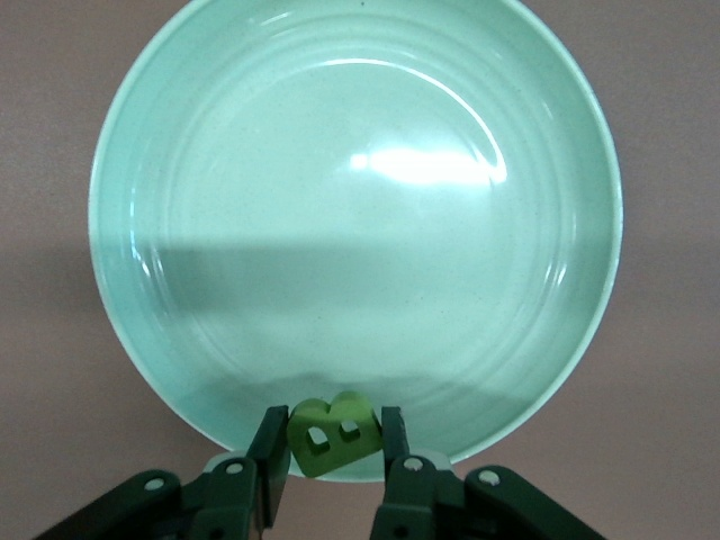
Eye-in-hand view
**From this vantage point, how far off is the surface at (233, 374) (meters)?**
Its depth is about 0.181 meters.

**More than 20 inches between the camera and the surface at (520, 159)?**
No

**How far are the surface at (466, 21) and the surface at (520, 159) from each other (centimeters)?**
It comes to 5.6 centimeters.

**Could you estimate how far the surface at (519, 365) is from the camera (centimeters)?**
Somewhere near 17.8 centimeters.

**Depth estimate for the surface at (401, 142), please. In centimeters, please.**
I'd say 17.6 centimeters.

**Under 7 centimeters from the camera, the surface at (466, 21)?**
No

